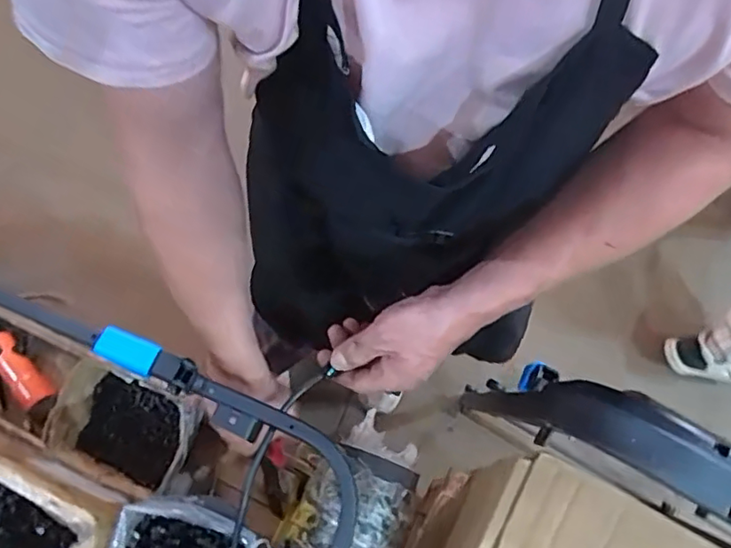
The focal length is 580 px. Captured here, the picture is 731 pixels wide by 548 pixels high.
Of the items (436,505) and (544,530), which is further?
(436,505)

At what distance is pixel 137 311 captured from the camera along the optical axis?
5.888 feet

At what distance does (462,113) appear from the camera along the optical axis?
38.0 centimetres

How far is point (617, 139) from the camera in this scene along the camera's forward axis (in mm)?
469

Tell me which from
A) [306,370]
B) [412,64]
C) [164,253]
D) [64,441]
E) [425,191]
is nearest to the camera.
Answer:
[412,64]

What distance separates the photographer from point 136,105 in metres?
0.409

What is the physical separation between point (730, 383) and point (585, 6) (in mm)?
1440

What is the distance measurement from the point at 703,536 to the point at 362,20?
1.544 ft

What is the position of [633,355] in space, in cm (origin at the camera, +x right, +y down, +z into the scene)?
(69.3, 21.0, 151.7)

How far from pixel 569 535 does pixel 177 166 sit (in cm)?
42.9

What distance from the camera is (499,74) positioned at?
1.136 feet

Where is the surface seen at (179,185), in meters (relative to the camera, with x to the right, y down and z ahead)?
(-0.147, -0.070, 0.457)

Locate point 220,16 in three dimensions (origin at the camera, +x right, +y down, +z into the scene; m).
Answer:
(-0.079, -0.140, 0.315)

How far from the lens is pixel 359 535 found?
0.509 metres

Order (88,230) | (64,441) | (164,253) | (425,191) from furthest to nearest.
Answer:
1. (88,230)
2. (64,441)
3. (164,253)
4. (425,191)

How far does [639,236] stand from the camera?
455 mm

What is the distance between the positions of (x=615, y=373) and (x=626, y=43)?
1.369 metres

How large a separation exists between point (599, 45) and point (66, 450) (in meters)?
0.688

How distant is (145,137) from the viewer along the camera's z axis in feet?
1.398

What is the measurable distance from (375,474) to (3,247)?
123.9cm

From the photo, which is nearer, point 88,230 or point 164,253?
point 164,253

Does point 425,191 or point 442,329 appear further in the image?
point 442,329

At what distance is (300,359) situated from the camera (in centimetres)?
126.2
